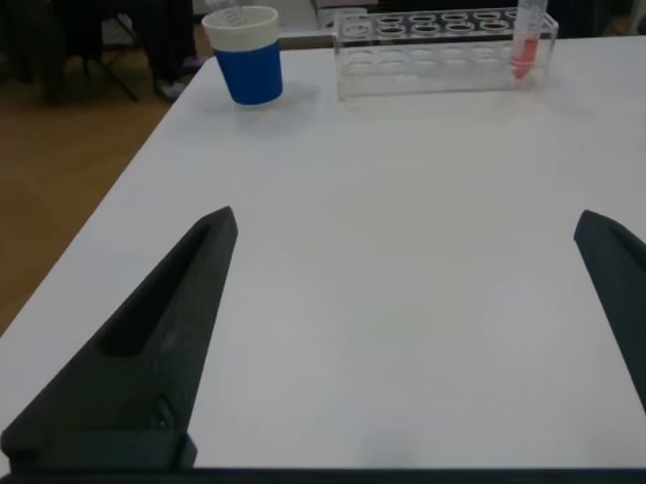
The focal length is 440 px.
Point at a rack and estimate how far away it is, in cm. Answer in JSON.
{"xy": [442, 51], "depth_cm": 49.5}
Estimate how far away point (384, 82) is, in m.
0.501
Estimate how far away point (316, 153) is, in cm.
41.7
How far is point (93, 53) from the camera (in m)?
2.317
